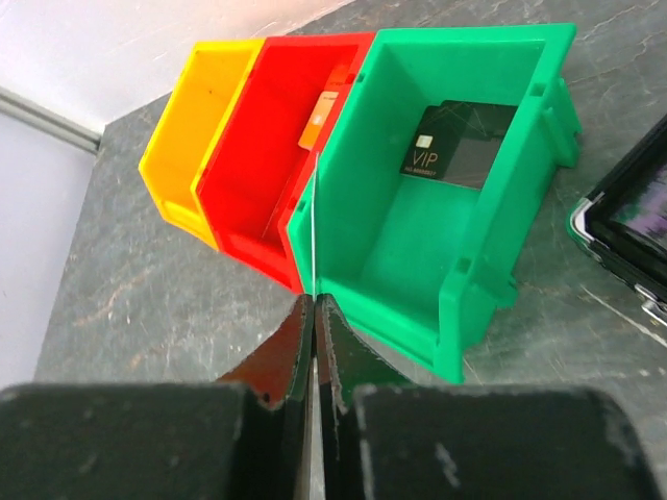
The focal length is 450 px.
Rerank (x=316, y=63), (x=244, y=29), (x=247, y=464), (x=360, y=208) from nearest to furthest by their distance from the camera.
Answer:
(x=247, y=464) → (x=360, y=208) → (x=316, y=63) → (x=244, y=29)

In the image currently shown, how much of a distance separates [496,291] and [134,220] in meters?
0.497

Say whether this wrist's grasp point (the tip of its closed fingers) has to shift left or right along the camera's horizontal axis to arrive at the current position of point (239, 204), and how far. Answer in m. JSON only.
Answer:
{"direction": "left", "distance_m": 0.075}

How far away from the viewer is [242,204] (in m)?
0.385

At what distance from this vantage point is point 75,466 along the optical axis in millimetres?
29

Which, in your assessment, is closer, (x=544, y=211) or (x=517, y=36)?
(x=517, y=36)

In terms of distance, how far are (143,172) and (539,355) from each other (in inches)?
15.09

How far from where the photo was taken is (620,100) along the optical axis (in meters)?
0.263

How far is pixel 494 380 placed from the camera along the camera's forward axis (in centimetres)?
26.0

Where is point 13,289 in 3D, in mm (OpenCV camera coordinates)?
(-507, 62, 691)

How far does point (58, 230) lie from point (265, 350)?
2.622 feet

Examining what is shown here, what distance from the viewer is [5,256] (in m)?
0.685

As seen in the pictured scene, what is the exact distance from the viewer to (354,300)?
277 mm

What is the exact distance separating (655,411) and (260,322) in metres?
0.276

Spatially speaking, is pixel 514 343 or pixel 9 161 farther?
pixel 9 161

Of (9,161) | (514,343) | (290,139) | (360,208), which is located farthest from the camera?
(9,161)

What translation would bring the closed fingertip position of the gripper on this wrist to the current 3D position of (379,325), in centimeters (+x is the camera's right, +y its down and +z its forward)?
(3.3, 2.7, 11.9)

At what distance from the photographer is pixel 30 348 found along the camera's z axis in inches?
26.80

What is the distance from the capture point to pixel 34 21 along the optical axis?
1.730 ft

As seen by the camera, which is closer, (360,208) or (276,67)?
(360,208)

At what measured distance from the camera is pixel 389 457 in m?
0.030

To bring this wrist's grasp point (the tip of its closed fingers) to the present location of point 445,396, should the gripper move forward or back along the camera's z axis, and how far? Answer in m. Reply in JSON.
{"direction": "back", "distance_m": 0.117}

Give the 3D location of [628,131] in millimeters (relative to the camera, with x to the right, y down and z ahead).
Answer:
(166, -66, 256)

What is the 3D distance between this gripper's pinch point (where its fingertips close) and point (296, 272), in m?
0.164

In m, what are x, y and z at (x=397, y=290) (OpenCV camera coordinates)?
(0.044, 0.027, 0.310)

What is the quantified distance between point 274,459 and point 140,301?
1.696ft

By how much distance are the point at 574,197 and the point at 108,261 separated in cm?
55.3
